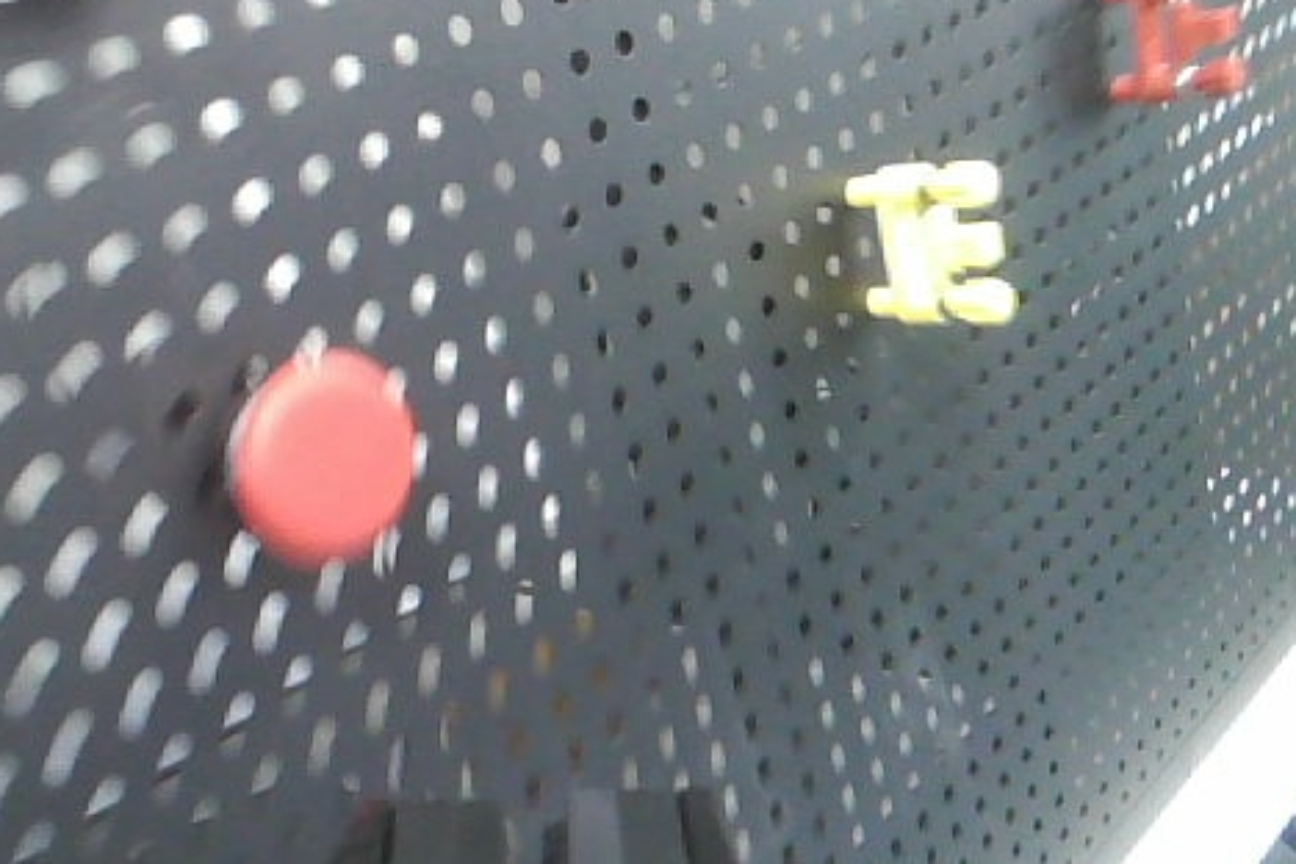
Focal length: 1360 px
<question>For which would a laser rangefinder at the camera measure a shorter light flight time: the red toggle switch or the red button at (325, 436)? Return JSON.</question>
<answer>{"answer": "the red button"}</answer>
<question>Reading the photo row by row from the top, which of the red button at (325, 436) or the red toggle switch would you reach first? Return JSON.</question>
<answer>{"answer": "the red toggle switch"}</answer>
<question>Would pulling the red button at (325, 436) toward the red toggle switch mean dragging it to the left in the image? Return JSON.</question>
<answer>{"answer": "no"}</answer>
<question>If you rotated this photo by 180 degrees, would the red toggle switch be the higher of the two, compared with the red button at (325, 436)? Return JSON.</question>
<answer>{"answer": "no"}</answer>
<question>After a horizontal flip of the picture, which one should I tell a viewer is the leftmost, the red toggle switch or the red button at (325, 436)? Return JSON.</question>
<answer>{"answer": "the red toggle switch"}</answer>
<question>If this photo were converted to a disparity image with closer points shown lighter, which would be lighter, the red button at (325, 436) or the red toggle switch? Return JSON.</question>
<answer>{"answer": "the red button"}</answer>
